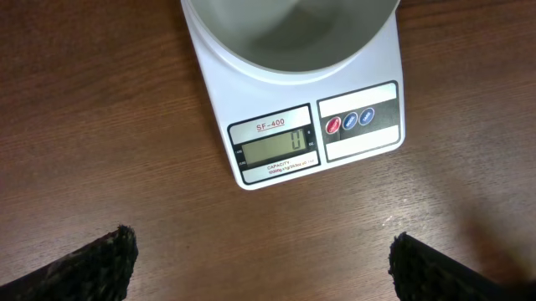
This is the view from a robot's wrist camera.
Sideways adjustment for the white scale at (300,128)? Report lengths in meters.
0.026 m to the right.
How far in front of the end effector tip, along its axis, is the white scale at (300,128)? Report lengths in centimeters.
13.7 cm.
